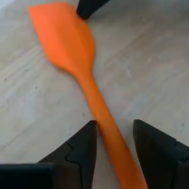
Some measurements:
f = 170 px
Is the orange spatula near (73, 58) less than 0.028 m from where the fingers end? no
